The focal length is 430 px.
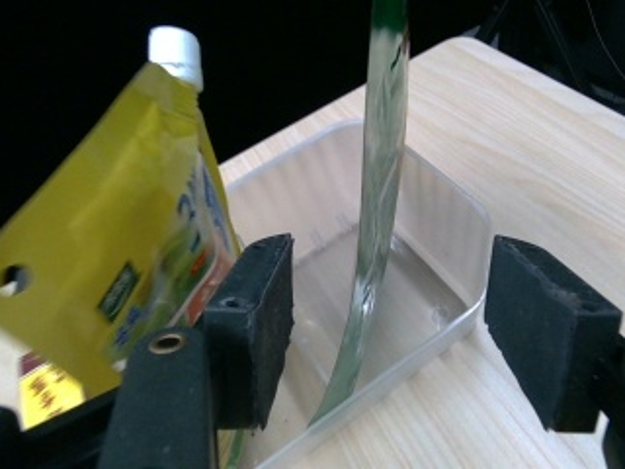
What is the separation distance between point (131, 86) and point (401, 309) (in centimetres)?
21.8

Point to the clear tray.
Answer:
(444, 255)

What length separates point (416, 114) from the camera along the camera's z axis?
40.7cm

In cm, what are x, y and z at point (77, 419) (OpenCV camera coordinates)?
(-3.5, 2.8, 6.7)

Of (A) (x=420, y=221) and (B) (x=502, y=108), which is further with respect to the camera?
(B) (x=502, y=108)

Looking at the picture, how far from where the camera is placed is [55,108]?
2.643 ft

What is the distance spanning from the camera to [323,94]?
1068mm

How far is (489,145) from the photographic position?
35.9cm

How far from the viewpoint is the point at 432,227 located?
27.8 cm

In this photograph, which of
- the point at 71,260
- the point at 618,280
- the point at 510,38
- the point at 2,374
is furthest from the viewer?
the point at 510,38

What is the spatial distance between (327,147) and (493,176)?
14.6cm

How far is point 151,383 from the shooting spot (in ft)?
0.195

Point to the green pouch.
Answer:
(379, 196)

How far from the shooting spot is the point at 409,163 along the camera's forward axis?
0.260 meters

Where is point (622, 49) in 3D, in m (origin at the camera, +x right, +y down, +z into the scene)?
(0.831, -0.497, 1.063)

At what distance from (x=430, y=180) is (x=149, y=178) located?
161 mm

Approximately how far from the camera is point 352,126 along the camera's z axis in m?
0.285

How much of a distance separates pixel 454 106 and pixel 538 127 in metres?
0.081

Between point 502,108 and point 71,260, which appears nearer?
point 71,260
